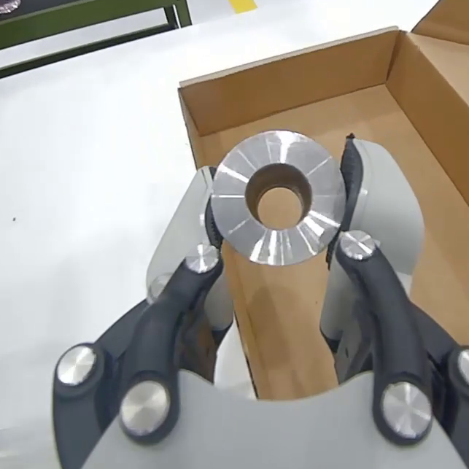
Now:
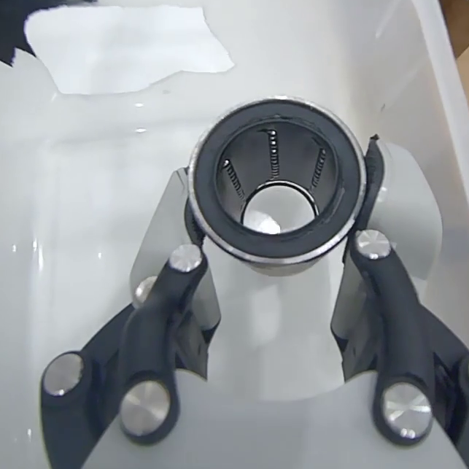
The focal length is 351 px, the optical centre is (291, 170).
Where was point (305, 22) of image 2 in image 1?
hidden
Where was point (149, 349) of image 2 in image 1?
on the gripper
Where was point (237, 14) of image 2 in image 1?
hidden
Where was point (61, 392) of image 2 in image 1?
on the gripper
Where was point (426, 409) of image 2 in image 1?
on the gripper
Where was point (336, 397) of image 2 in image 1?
on the gripper
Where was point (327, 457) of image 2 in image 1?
on the gripper
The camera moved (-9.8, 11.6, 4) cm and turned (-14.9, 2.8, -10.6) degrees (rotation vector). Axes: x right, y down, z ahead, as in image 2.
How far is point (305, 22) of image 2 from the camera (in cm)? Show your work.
In image 1: hidden, so can't triangulate
Depth by eye ≈ 13.9 cm
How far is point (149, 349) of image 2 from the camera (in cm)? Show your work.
In image 1: it moves with the camera, so can't triangulate
Depth by eye ≈ 6.6 cm
